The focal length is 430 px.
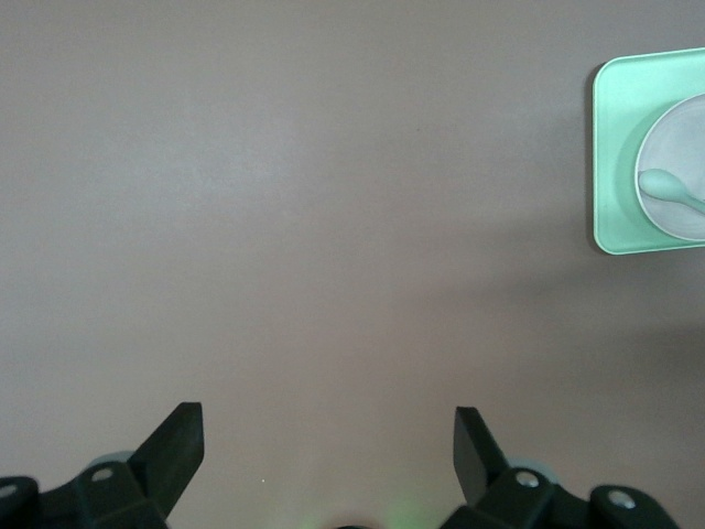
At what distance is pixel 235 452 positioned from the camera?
2.247 feet

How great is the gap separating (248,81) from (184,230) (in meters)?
0.230

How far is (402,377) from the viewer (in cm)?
65.7

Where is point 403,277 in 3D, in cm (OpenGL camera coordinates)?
(7.0, -1.2, -63.0)

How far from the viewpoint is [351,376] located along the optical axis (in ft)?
2.157

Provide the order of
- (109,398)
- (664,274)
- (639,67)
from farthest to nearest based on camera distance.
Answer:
(109,398) → (664,274) → (639,67)

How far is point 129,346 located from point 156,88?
15.08 inches

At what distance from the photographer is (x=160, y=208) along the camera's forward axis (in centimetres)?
61.7

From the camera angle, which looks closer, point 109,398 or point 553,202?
point 553,202

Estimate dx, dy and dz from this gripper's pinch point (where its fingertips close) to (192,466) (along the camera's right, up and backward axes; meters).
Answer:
(-0.046, -0.005, 0.019)

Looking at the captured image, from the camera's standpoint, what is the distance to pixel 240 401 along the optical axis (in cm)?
66.9

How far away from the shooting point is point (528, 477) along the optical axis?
10.5cm

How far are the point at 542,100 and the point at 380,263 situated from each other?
1.042ft

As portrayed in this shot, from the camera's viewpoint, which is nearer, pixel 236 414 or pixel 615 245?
pixel 615 245

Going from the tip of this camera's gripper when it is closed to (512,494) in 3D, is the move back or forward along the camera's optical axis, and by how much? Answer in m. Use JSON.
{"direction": "back", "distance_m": 0.063}

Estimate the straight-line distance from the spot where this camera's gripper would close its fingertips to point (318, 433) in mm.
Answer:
551

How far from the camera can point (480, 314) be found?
0.638 metres

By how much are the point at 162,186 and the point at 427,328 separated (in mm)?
440

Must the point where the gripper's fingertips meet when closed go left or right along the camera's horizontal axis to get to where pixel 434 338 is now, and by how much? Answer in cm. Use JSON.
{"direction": "right", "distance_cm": 12.9}

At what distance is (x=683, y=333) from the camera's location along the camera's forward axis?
63.8 centimetres

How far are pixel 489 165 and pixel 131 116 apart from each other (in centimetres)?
50.8

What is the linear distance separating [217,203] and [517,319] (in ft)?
1.551

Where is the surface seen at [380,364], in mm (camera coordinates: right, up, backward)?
(38, -145, -653)

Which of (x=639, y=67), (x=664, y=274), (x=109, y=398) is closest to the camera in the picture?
(x=639, y=67)

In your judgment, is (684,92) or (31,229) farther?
(31,229)

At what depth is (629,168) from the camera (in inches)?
23.42

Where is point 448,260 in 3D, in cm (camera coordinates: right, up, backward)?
(13.6, 1.3, -62.5)
